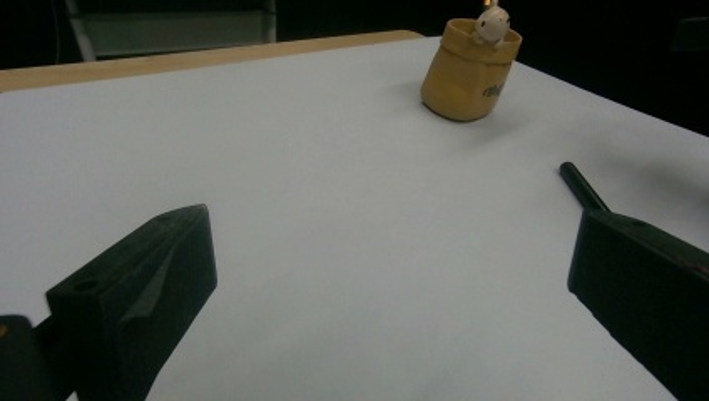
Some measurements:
(1) From where this photo was taken, how far away is the surface at (609, 107), in centimetres? Format: JSON
Solution: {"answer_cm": 45.6}
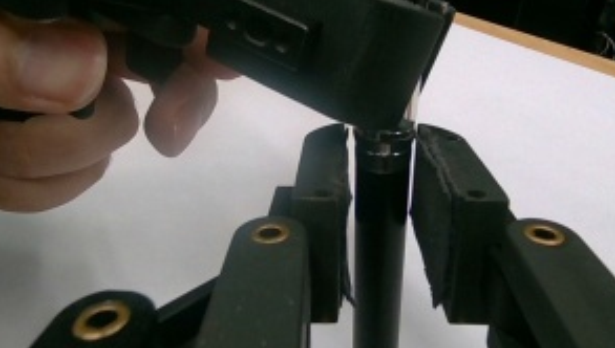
(2) From where this photo was taken, how far away is the surface at (498, 80), in centimetres? Format: JSON
Solution: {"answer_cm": 38.1}
